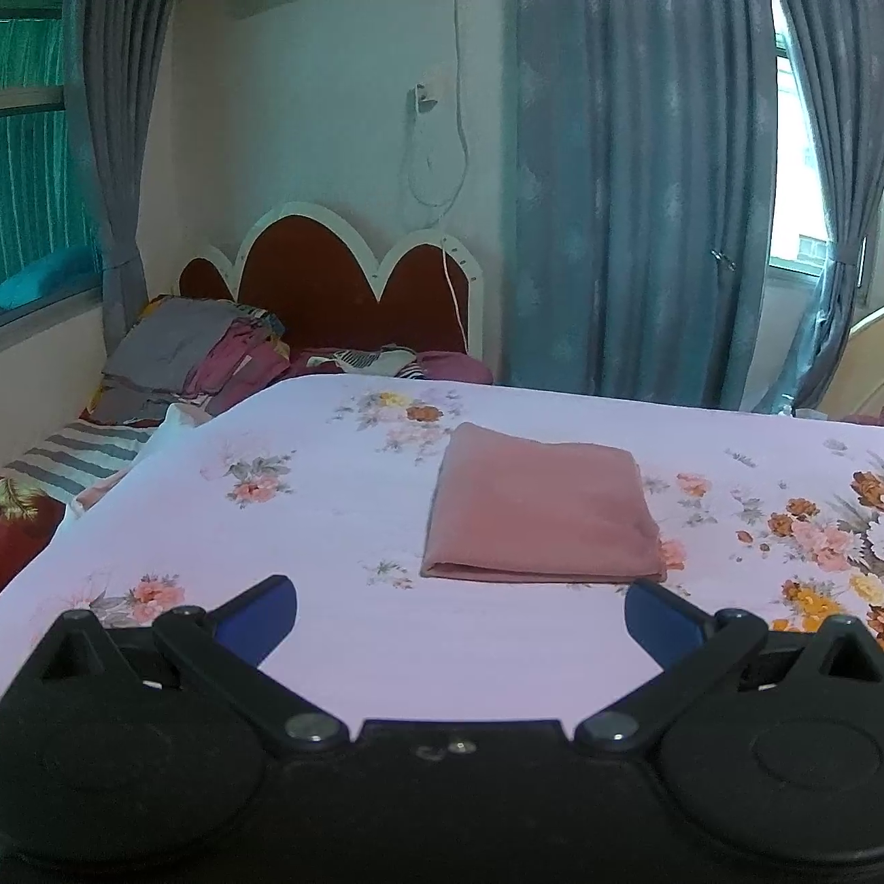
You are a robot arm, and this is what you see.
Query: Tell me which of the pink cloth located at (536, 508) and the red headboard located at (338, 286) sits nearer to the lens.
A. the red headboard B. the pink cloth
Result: B. the pink cloth
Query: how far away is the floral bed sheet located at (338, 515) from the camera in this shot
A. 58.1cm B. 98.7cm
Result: A. 58.1cm
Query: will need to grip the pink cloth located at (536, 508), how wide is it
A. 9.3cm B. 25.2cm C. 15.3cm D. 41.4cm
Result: B. 25.2cm
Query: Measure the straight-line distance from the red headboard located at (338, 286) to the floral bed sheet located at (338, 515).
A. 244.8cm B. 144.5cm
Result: B. 144.5cm
